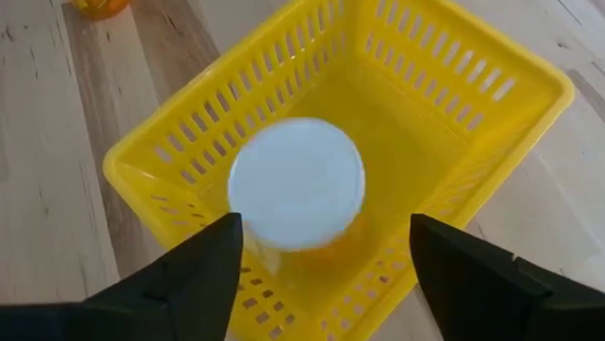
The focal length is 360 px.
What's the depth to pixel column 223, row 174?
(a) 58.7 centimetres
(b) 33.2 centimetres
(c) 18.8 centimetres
c
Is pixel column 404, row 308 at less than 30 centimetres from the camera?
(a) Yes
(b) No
a
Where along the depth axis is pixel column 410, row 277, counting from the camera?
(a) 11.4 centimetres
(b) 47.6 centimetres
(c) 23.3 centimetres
a
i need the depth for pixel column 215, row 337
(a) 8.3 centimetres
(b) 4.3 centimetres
a
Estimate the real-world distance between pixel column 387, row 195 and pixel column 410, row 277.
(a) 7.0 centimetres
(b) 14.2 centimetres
a
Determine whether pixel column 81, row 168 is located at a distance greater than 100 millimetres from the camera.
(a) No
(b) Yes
b
